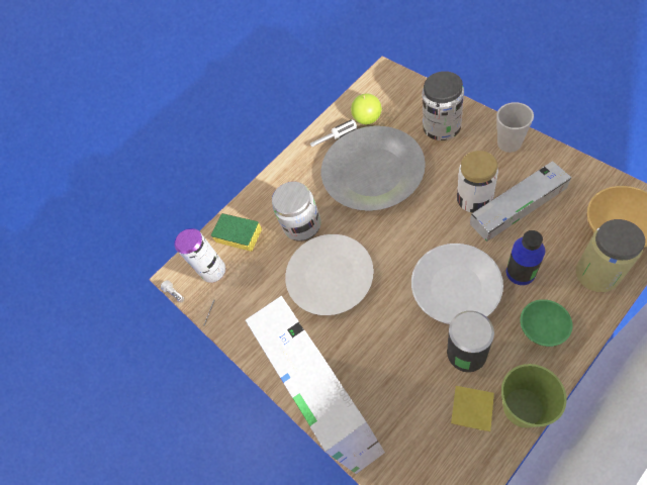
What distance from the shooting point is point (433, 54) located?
7.443 feet

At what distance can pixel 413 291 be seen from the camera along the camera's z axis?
93.2cm

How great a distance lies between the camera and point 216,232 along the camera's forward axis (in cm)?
106.2

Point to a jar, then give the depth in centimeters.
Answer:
(476,180), 91.8 centimeters

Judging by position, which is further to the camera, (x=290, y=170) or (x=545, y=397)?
(x=290, y=170)

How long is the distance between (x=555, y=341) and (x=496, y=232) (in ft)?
0.72

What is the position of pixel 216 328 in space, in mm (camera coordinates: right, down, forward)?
(-204, 165, 993)

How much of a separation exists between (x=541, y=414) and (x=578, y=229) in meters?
0.35

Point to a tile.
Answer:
[472,408]

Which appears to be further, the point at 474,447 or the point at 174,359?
the point at 174,359

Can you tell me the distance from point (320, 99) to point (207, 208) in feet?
2.25

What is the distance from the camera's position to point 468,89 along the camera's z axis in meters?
2.14

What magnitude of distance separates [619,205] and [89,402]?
169.4cm

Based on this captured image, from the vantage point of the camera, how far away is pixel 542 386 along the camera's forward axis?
800 mm

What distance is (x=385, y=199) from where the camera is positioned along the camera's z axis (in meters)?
1.05

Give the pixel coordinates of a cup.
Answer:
[533, 396]

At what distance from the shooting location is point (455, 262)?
963 millimetres

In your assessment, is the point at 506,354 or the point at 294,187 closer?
the point at 506,354

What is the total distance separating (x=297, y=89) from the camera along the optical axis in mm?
2314

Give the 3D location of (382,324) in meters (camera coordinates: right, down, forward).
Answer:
(0.107, 0.149, 0.938)
